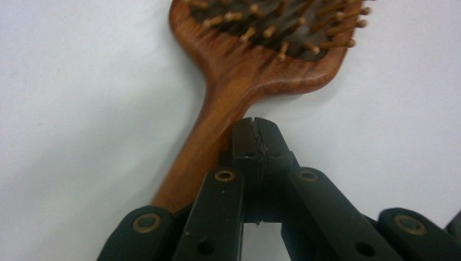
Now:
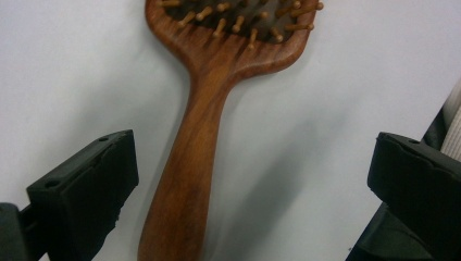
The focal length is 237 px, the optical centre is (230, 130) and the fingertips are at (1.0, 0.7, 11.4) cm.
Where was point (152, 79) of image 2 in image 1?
[162, 83]
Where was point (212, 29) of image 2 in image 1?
[237, 38]
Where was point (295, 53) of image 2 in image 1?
[328, 75]
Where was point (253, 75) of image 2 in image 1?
[278, 93]
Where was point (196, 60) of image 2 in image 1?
[216, 68]
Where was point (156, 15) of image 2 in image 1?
[180, 17]
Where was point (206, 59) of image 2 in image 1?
[227, 68]
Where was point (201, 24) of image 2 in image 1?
[227, 31]
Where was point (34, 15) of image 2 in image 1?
out of view
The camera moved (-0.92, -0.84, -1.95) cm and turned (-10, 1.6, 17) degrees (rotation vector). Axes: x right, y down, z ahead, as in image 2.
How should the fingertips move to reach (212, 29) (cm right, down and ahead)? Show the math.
Match in image 1: (237, 38)
Lens distortion: small
Corrected for the turn = (237, 38) rotated by (10, -1.6, -17) degrees = (195, -10)
Parallax in y = -10 - 29 = -39 px
Pixels from centre = -10 - 130 = -140 px
Depth = (focal length · move down - pixels from centre · move ahead) / parallax = (237 · (-0.84) - (-140) · (-1.95)) / (-39) = (-199.08 - 273) / (-39) = -472.08 / (-39) = 12.1 cm
Right of the camera = (x - centre x) · depth / focal length = (212 - 230) · 12.1 / 237 = -0.9 cm
Down from the camera = (y - centre y) · depth / focal length = (29 - 130) · 12.1 / 237 = -5.2 cm
Offset = (right, down, depth) - fingertips = (-0.9, -5.2, 12.1) - (1.0, 0.7, 11.4) = (-1.9, -5.9, 0.7) cm
If I closed now, would that point be between the fingertips? no
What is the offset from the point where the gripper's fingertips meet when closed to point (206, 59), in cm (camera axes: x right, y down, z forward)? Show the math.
Match in image 1: (227, 68)
Lens distortion: small
Corrected for the turn = (227, 68) rotated by (10, -1.6, -17) degrees = (195, 27)
Parallax in y = 27 - 59 = -32 px
Pixels from centre = 27 - 130 = -103 px
Depth = (focal length · move down - pixels from centre · move ahead) / parallax = (237 · (-0.84) - (-103) · (-1.95)) / (-32) = (-199.08 - 200.85) / (-32) = -399.93 / (-32) = 12.5 cm
Right of the camera = (x - centre x) · depth / focal length = (206 - 230) · 12.5 / 237 = -1.3 cm
Down from the camera = (y - centre y) · depth / focal length = (59 - 130) · 12.5 / 237 = -3.7 cm
Offset = (right, down, depth) - fingertips = (-1.3, -3.7, 12.5) - (1.0, 0.7, 11.4) = (-2.3, -4.4, 1.1) cm
If I closed now, would that point be between the fingertips? no
